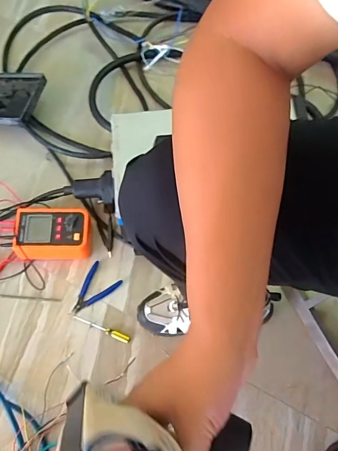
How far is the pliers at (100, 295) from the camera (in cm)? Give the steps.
Edge pixels: (72, 311), (122, 280)
Physical span across the line of sight ≈ 13.2 cm
Apparent span = √((122 − 72)² + (311 − 280)²) = 59 px
Focal length ≈ 380 px
Distance = focal length × physical span ÷ apparent span = 380 × 13.2 ÷ 59 = 85.0 cm
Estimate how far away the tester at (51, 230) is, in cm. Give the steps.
Edge pixels: (14, 233), (91, 233)
Physical span across the line of sight ≈ 17.4 cm
Apparent span = 91 − 14 = 77 px
Distance = focal length × physical span ÷ apparent span = 380 × 17.4 ÷ 77 = 85.9 cm
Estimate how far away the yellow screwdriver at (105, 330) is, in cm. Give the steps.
Edge pixels: (72, 316), (131, 341)
Physical span across the line of sight ≈ 13.5 cm
Apparent span = √((131 − 72)² + (341 − 316)²) = 64 px
Distance = focal length × physical span ÷ apparent span = 380 × 13.5 ÷ 64 = 80.2 cm
